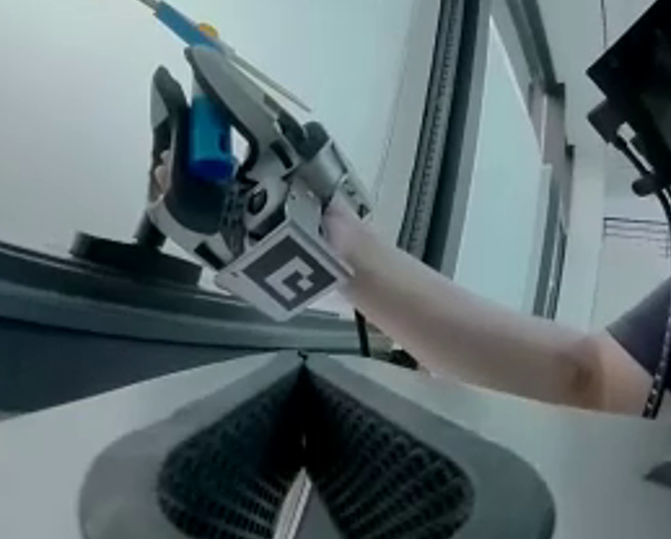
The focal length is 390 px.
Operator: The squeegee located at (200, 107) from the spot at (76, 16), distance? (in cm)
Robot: 14.7 centimeters
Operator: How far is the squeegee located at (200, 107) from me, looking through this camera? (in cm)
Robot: 22.9 centimeters
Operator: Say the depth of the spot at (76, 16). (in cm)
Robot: 22.6 centimeters
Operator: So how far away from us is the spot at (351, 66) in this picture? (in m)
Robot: 0.530 meters
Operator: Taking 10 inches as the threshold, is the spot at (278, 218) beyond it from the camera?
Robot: no
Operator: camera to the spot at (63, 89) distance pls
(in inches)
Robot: 9.3 inches
